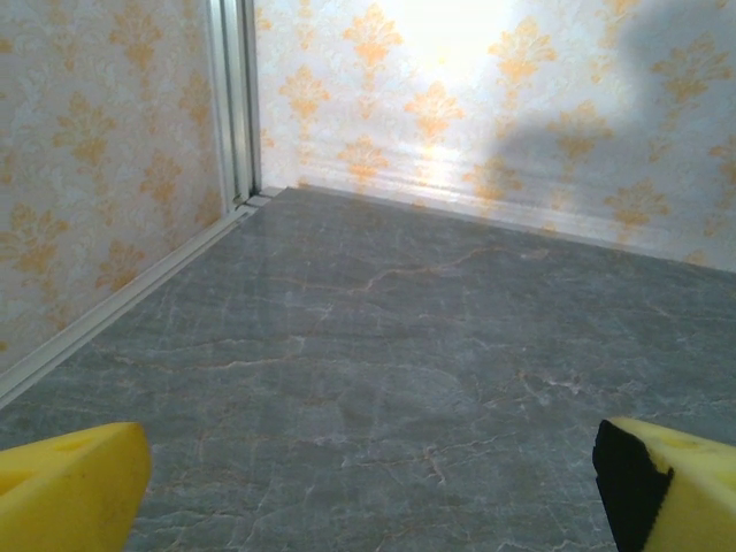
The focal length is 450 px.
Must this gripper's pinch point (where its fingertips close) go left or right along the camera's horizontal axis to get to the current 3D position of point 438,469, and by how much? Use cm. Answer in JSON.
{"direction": "right", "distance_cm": 3.7}

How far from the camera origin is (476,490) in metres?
0.216

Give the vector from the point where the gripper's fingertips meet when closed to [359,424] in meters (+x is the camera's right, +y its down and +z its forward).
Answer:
(-0.003, 0.045, 0.150)

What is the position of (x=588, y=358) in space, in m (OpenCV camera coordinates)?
(0.152, 0.055, 0.302)

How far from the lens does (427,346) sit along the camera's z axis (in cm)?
30.2

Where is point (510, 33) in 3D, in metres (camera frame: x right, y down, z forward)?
(0.135, -0.222, 0.410)

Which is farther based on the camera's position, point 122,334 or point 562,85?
point 562,85

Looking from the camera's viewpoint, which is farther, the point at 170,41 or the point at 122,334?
the point at 170,41

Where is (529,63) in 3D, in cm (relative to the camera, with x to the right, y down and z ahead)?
(15.5, -19.8, 41.7)

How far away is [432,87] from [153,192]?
292 mm

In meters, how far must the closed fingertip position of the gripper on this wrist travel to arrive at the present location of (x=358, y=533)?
0.127

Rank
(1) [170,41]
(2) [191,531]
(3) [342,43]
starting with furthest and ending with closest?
1. (3) [342,43]
2. (1) [170,41]
3. (2) [191,531]

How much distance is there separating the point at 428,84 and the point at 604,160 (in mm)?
187

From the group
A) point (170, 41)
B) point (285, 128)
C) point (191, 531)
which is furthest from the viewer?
point (285, 128)

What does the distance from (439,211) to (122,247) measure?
316mm

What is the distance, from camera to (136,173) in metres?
0.402

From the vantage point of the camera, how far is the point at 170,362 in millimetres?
274

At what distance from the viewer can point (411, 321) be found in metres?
0.324

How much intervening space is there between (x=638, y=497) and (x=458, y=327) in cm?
24.3

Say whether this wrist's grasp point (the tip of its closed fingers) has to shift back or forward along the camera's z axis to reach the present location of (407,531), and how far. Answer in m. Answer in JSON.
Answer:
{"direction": "forward", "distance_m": 0.103}

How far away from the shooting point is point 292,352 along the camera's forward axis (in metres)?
0.289

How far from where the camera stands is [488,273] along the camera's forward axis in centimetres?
38.7

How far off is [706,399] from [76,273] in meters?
0.459

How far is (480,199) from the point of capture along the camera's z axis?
49.1cm

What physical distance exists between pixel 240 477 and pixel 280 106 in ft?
1.366

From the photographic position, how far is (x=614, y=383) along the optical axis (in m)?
0.284

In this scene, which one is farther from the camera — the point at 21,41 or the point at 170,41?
the point at 170,41
